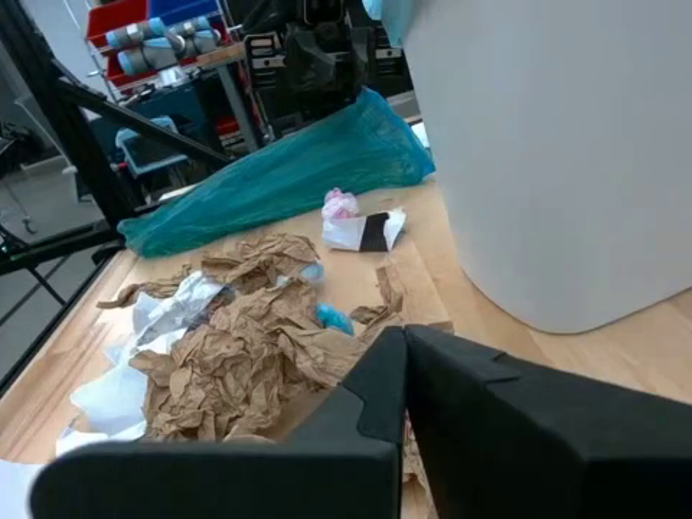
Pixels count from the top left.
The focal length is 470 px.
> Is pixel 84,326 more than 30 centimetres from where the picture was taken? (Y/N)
Y.
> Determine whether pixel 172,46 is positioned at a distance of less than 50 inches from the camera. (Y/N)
N.
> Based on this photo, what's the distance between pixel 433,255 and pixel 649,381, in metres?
About 0.212 metres.
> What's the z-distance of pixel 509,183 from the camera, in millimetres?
That's 246 millimetres.
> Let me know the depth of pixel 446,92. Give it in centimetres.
Pixel 446,92 sits about 25.8 centimetres away.
